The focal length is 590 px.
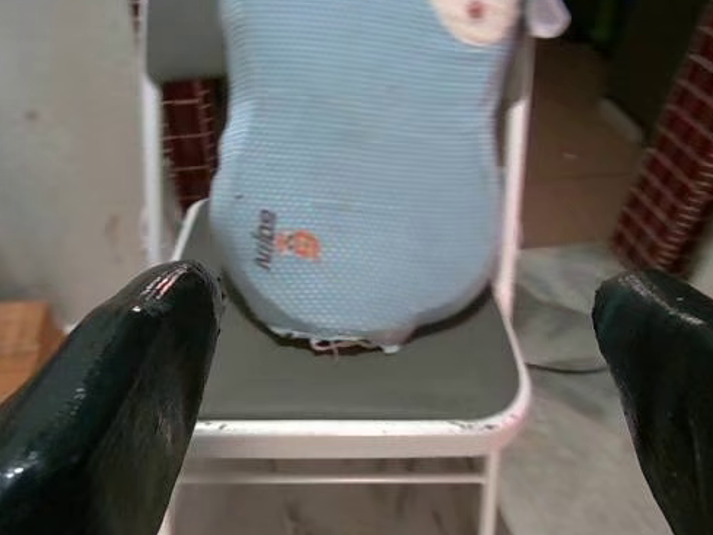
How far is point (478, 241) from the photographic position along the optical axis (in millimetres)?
598

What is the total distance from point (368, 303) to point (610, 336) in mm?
475

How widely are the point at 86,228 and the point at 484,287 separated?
60.1 centimetres

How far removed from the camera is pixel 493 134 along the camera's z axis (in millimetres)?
610

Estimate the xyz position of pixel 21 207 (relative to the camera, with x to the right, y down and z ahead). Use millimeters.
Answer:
(-485, -87, 857)

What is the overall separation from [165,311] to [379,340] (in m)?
0.512

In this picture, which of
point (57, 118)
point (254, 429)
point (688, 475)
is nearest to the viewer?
point (688, 475)

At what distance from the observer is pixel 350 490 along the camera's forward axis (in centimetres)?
90.4

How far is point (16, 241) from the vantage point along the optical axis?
0.884m

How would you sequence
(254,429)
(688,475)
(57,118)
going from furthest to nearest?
(57,118), (254,429), (688,475)

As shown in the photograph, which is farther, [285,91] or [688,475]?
[285,91]

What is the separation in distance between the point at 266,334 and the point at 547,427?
597 millimetres

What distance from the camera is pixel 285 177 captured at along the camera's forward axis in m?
0.574

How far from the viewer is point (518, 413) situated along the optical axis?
553 millimetres

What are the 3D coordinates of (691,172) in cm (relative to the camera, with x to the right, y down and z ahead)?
(61.6, -17.4, 107.3)

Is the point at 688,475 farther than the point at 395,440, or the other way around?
the point at 395,440

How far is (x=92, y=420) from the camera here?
6.1 cm

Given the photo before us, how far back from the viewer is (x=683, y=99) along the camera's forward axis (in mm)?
1072

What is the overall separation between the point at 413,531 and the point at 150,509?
868mm

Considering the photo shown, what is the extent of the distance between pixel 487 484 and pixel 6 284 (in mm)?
769

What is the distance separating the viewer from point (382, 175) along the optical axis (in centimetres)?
57.9

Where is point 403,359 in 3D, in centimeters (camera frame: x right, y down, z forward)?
(4.6, 9.0, 58.3)
